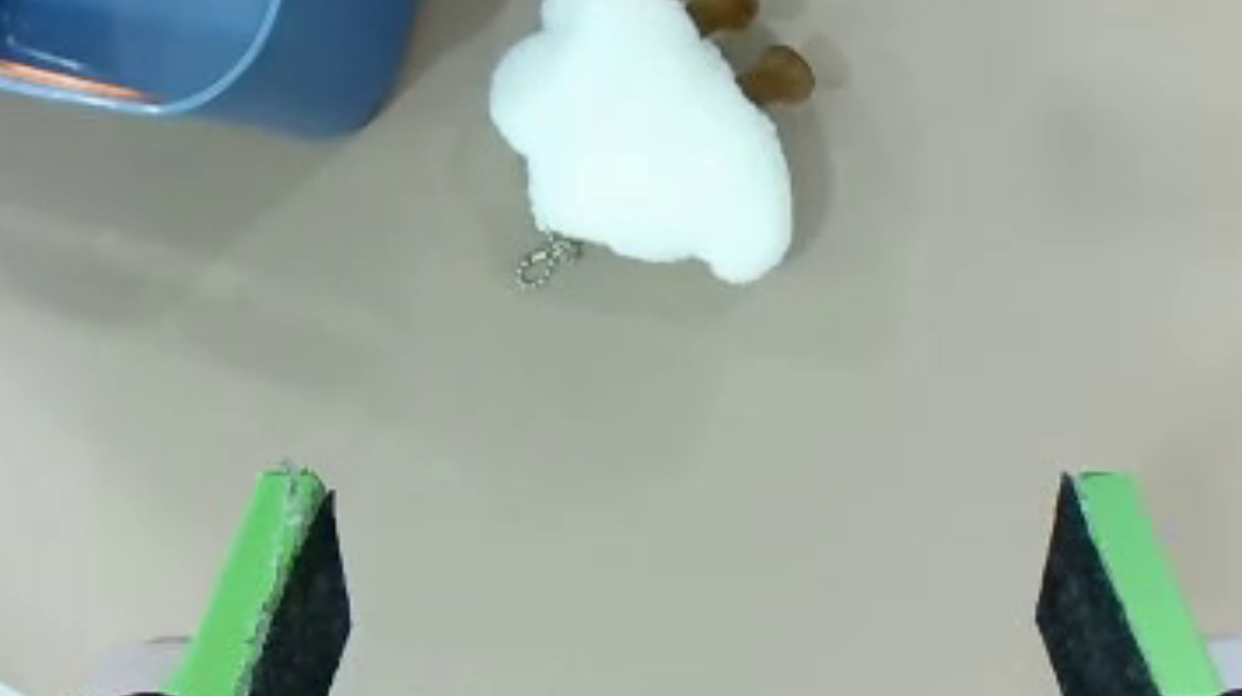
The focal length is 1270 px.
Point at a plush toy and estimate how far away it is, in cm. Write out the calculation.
Position in the image: (652, 152)
Edge pixels: (490, 94), (777, 136)
Apparent span = √((777 - 490)² + (136 - 94)²) = 290 px
Physical span ≈ 8.9 cm
Distance from the camera = focal length × physical span / apparent span = 1270 × 8.9 / 290 = 39.0 cm
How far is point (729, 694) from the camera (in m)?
0.376
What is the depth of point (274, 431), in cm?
42.6
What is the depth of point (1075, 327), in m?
0.367
